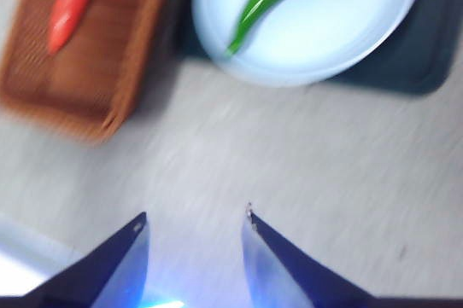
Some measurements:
the plate near (343, 30) lateral side relative to the gripper ... right
fingertip approach distance the plate near (343, 30) ... 26.4 centimeters
Up/down (gripper camera) from the gripper's centerline to the plate near (343, 30) ... up
